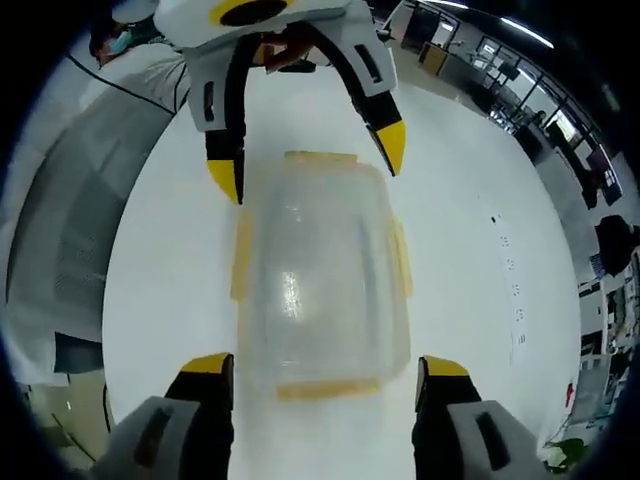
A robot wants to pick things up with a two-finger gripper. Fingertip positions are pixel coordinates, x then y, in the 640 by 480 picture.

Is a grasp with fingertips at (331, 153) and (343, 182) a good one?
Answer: Yes

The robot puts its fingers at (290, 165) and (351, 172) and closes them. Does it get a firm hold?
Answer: No

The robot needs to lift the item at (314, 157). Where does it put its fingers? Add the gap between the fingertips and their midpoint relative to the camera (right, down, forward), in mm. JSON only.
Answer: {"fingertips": [[302, 186], [337, 153]], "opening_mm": 75, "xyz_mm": [0, -107, 242]}

